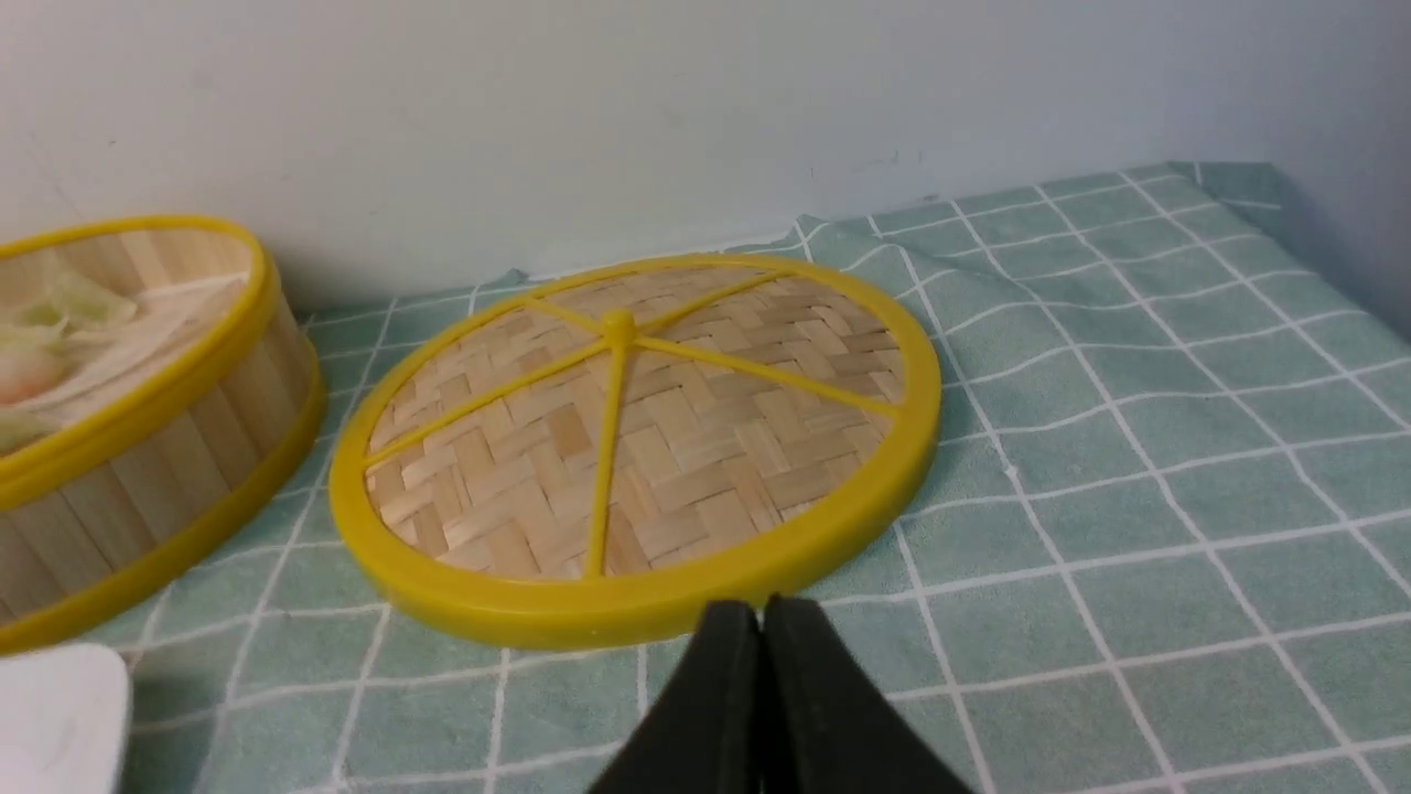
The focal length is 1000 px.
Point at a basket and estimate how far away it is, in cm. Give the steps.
Pixel: (179, 444)
Endpoints: (53, 433), (315, 433)
Span in pixels = 315 − 53 = 262 px
True span ≈ 11.4 cm
Distance = focal length × true span / span in pixels = 1000 × 11.4 / 262 = 43.5 cm
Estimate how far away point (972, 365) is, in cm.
43.6
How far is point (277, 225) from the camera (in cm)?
56.7
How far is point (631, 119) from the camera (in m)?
0.553
